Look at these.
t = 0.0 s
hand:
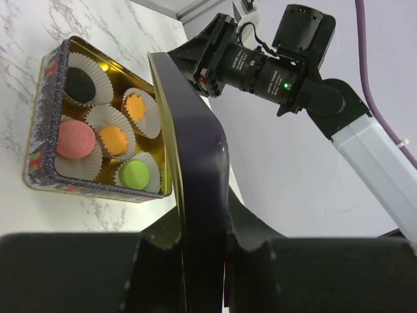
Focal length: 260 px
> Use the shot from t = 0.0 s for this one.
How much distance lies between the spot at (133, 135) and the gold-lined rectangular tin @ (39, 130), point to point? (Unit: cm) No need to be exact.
Measured point to point, the spot at (133, 135) and the gold-lined rectangular tin @ (39, 130) are 12 cm apart.
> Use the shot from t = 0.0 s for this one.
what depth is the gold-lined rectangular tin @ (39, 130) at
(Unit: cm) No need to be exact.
The distance between the lens and the gold-lined rectangular tin @ (39, 130) is 26 cm.
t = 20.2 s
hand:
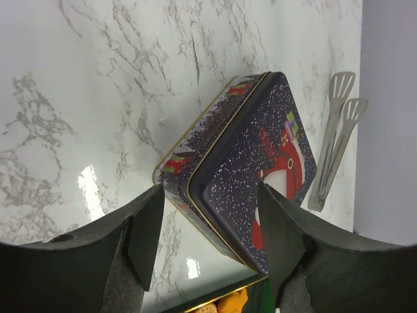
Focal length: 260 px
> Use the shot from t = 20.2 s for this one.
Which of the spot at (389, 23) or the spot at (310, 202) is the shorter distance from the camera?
Between the spot at (310, 202) and the spot at (389, 23), the nearer to the camera turns out to be the spot at (310, 202).
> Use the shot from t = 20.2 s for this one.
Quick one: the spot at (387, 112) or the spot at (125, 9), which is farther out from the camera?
As for the spot at (125, 9) and the spot at (387, 112), the farther away is the spot at (387, 112).
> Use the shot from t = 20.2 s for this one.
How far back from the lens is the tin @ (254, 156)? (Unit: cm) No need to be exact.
The distance between the lens and the tin @ (254, 156) is 24 cm.
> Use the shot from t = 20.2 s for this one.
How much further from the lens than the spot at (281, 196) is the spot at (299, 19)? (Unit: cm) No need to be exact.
The range offset of the spot at (299, 19) beyond the spot at (281, 196) is 28 cm.
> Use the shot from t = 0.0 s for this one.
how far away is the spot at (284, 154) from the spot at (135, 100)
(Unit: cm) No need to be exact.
The 3D distance between the spot at (135, 100) and the spot at (284, 154) comes to 42 cm.
